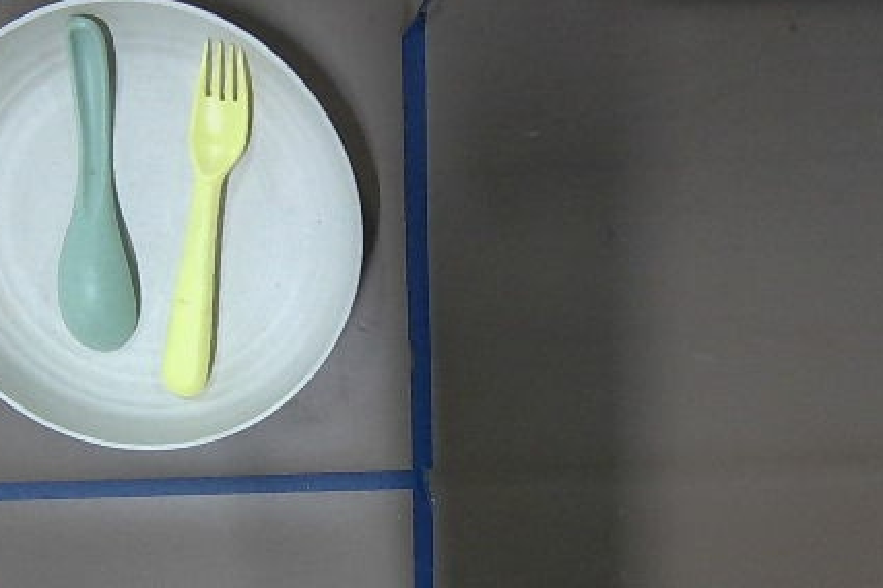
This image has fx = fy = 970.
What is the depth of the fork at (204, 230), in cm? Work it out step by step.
Actual size ~ 16.0 cm
Edges: (181, 395), (231, 46)
Apparent size = sqrt((231 - 181)**2 + (395 - 46)**2) = 353 px
Distance = focal length * actual size / apparent size = 970 * 16.0 / 353 = 44.0 cm
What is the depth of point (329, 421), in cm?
46.8
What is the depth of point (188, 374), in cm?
44.8
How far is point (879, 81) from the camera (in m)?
0.413
